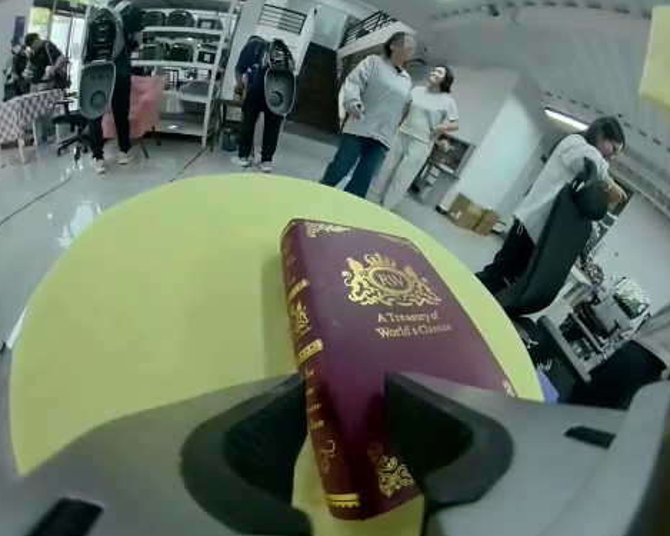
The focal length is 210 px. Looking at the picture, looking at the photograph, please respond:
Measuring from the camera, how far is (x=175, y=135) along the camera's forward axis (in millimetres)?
2351

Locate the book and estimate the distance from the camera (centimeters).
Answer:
(382, 336), 13.3 centimeters

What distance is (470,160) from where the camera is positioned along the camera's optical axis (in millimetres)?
2817

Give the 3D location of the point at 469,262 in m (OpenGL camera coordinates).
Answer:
(1.701, 0.076, -2.453)

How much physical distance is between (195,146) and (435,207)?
3.795m

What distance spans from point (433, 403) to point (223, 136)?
328.2 centimetres

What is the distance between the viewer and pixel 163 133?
228.1cm

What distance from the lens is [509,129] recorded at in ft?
8.026

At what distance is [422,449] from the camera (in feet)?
0.192

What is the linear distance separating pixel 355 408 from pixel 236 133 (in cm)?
323.4

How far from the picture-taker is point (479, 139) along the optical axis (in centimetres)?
265.1

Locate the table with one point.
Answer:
[143,322]

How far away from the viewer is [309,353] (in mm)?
118

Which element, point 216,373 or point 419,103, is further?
point 419,103

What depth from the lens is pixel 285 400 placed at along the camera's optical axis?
0.074 meters

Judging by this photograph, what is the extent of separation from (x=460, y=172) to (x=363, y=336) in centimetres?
384.3

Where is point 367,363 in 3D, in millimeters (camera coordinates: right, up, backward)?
(18, -55, -115)

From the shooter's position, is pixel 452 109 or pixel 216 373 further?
pixel 452 109
